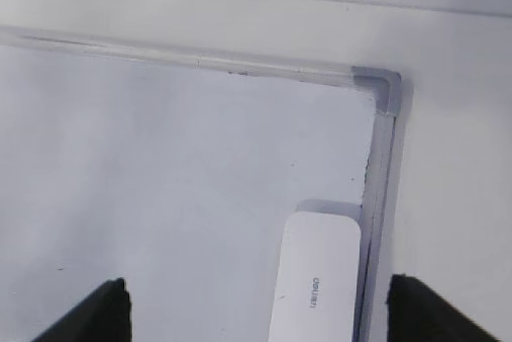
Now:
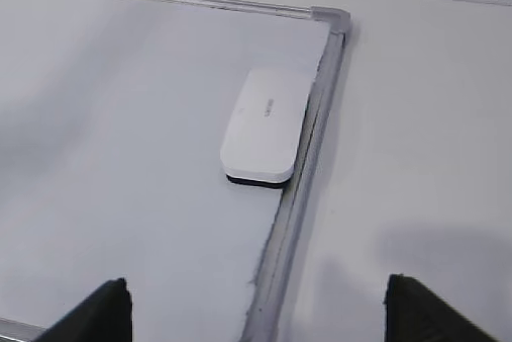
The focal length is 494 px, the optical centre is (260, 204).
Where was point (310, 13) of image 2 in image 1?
[350, 78]
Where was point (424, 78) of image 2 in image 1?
[495, 183]
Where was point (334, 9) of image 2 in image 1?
[379, 70]
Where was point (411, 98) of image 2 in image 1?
[479, 220]
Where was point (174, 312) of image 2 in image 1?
out of view
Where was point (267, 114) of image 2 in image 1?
[313, 300]
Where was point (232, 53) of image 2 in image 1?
[262, 158]
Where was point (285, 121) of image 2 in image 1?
[335, 311]
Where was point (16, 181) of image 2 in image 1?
out of view
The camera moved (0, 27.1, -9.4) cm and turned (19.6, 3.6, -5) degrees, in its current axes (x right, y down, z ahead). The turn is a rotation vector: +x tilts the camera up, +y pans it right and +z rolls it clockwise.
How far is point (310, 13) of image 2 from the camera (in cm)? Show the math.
Same point in image 1: (350, 78)
Lens distortion: small
Corrected for the turn = (350, 78) rotated by (-19.6, -3.6, 5) degrees = (319, 257)
Parallax in y = 257 − 13 = 244 px
Pixels from centre = 257 − 204 = 53 px
Depth = (focal length × move down − pixels from centre × move ahead) ÷ parallax = (494 × 27.1 − 53 × (-9.4)) ÷ 244 = (13387.4 − (-498.2)) ÷ 244 = 13885.6 ÷ 244 = 56.9 cm
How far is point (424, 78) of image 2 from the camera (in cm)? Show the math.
Same point in image 1: (495, 183)
Lens distortion: small
Corrected for the turn = (495, 183) rotated by (-19.6, -3.6, 5) degrees = (462, 375)
Parallax in y = 375 − 78 = 297 px
Pixels from centre = 375 − 204 = 171 px
Depth = (focal length × move down − pixels from centre × move ahead) ÷ parallax = (494 × 27.1 − 171 × (-9.4)) ÷ 297 = (13387.4 − (-1607.4)) ÷ 297 = 14994.8 ÷ 297 = 50.5 cm
